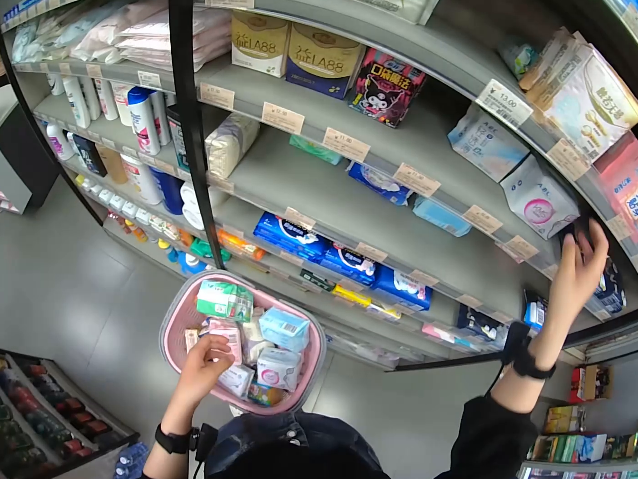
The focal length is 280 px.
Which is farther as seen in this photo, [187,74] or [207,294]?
[207,294]

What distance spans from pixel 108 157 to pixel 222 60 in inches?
21.50

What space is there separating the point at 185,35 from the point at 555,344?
58.8cm

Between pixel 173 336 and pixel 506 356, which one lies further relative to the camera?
pixel 173 336

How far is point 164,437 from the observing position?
0.952 ft

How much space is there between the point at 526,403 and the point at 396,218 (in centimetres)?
41.5

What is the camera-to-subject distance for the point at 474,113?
32.7cm

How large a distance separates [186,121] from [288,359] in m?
0.569

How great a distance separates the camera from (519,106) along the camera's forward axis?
0.189 meters

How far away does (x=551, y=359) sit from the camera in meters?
0.246

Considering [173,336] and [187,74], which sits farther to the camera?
[173,336]

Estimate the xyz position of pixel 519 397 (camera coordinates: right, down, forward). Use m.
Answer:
(0.281, 0.217, 0.268)

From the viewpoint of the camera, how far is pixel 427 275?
1.633ft

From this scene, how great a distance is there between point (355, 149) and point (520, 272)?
0.545 metres

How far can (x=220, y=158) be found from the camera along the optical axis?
44.2 cm

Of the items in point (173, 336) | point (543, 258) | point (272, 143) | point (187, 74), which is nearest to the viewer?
point (187, 74)

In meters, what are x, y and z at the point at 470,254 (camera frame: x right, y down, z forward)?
(0.332, 0.029, 0.548)

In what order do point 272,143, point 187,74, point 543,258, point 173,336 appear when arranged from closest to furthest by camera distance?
point 187,74 → point 543,258 → point 272,143 → point 173,336

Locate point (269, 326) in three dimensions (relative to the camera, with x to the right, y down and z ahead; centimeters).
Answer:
(-12.7, 22.0, 68.2)

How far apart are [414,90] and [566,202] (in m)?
0.277

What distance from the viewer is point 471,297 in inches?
19.62

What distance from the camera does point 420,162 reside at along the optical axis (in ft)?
1.116

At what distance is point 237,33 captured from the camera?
303 millimetres
